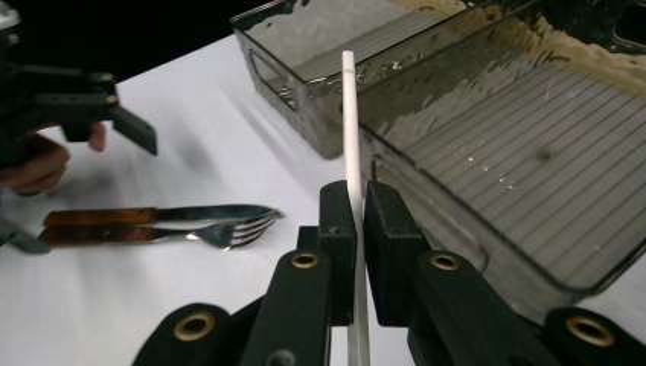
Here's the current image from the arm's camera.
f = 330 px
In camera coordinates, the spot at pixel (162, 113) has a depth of 0.369 m.
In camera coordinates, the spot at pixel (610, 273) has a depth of 0.120 m.
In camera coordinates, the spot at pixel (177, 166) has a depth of 0.309 m.
